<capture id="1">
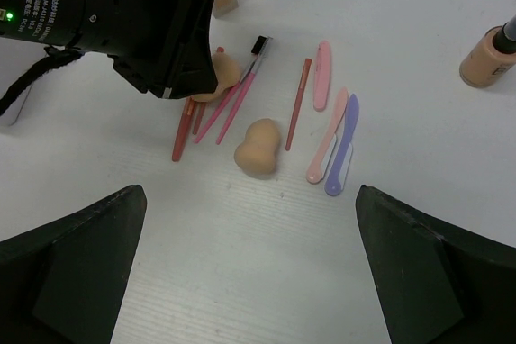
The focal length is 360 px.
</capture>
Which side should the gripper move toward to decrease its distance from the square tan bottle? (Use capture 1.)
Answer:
right
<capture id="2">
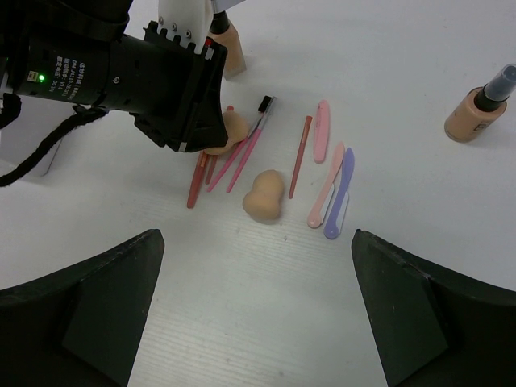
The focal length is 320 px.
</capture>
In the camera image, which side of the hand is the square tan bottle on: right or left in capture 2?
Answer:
right
